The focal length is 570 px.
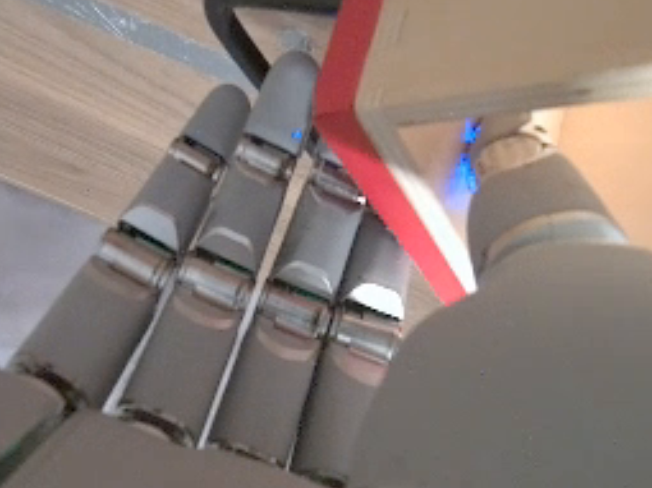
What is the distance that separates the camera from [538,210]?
0.289 ft

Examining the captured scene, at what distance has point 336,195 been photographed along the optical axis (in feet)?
0.422

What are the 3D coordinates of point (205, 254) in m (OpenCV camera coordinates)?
(-0.025, 0.002, 0.113)

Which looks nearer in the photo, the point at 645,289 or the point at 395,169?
the point at 645,289

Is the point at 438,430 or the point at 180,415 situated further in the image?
the point at 180,415

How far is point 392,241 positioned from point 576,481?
8.4 centimetres

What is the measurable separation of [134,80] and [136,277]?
8.22 inches

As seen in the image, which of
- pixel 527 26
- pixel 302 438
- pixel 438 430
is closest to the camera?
pixel 438 430

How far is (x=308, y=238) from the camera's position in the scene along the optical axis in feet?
0.401

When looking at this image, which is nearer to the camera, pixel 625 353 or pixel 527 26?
pixel 625 353

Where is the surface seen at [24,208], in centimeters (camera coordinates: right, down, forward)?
(-25.8, -2.7, 46.8)

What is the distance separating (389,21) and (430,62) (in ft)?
0.040

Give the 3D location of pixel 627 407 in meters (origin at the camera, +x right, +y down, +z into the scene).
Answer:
(0.027, 0.014, 0.052)

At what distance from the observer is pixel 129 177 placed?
38.8 cm

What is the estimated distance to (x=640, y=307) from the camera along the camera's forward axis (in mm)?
59

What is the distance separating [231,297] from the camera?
11.1 cm

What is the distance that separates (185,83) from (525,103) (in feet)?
0.733

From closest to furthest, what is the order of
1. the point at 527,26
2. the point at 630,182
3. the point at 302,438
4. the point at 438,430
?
the point at 438,430 < the point at 527,26 < the point at 302,438 < the point at 630,182

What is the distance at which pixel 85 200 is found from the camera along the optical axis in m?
0.450

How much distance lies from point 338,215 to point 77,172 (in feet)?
1.107

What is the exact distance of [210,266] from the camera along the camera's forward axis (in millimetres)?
112

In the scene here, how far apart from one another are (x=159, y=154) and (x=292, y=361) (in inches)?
10.49

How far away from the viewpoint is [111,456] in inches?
2.66
